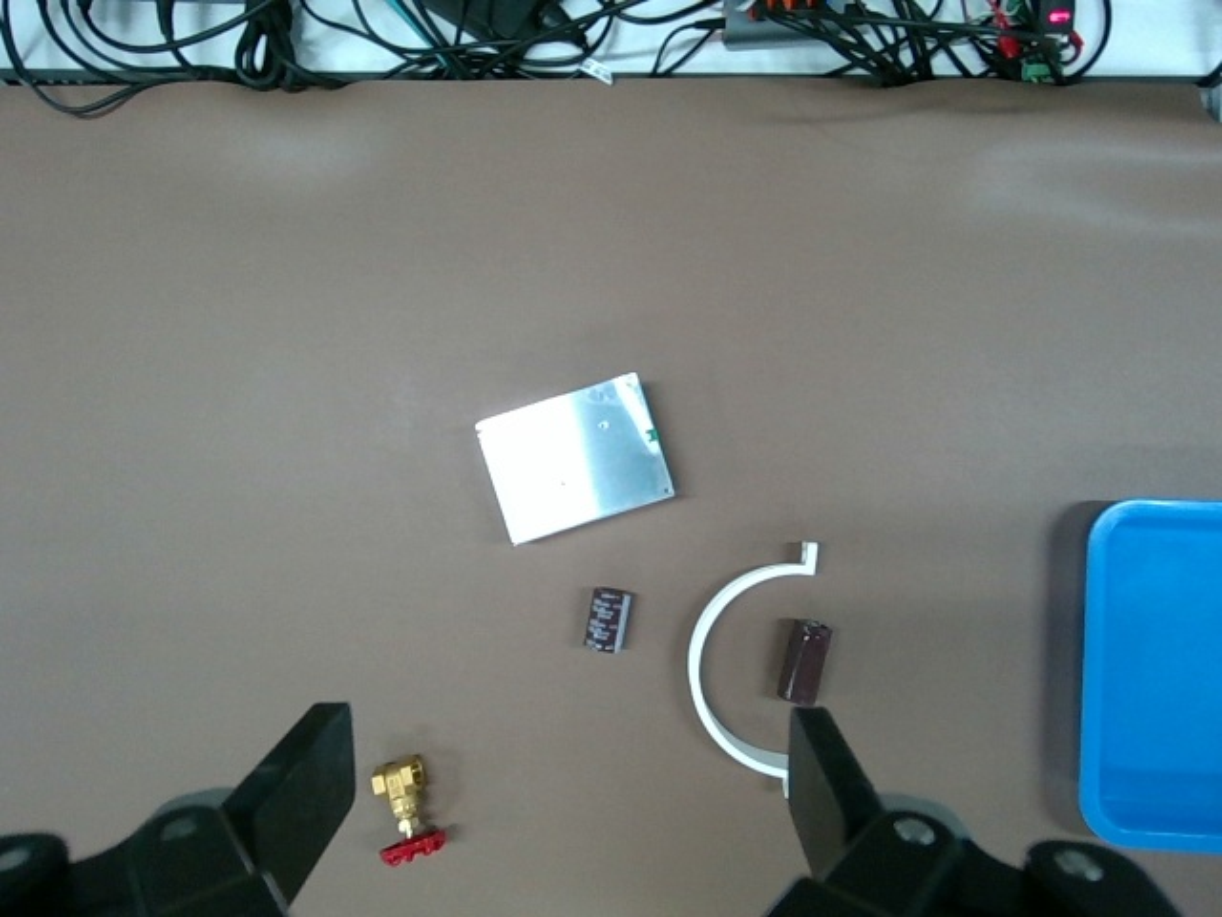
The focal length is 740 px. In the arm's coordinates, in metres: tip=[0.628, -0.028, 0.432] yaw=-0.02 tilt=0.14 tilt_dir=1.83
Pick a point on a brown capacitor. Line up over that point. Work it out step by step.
Brown capacitor: at (808, 639)
Spot straight below the gripper: (627, 567)
Error right in the picture ≈ 0.139 m
Error up in the picture ≈ -0.054 m
Picture right, in the arm's axes = (cos(yaw), sin(yaw)) = (cos(-0.02), sin(-0.02)) = (1.000, -0.020)
Picture up, in the arm's axes = (-sin(yaw), cos(yaw)) = (0.020, 1.000)
Move = error right × picture right + error up × picture up = 0.139 × (1.000, -0.020) + (-0.054) × (0.020, 1.000) = (0.138, -0.057) m
Target = tip + move = (0.628, -0.028) + (0.138, -0.057) = (0.766, -0.085) m
Length of the move = √(0.138² + (-0.057)²) = 0.149 m
Lined up to begin with (within 0.02 m)? 0.149 ≥ 0.02, so no
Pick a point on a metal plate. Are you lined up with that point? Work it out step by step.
Metal plate: at (575, 459)
Spot straight below the gripper: (627, 567)
Error right in the picture ≈ -0.037 m
Error up in the picture ≈ 0.086 m
Picture right, in the arm's axes = (cos(yaw), sin(yaw)) = (cos(-0.02), sin(-0.02)) = (1.000, -0.020)
Picture up, in the arm's axes = (-sin(yaw), cos(yaw)) = (0.020, 1.000)
Move = error right × picture right + error up × picture up = -0.037 × (1.000, -0.020) + 0.086 × (0.020, 1.000) = (-0.035, 0.087) m
Target = tip + move = (0.628, -0.028) + (-0.035, 0.087) = (0.593, 0.059) m
Length of the move = √((-0.035)² + 0.087²) = 0.094 m
Lined up (within 0.02 m)? 0.094 ≥ 0.02, so no
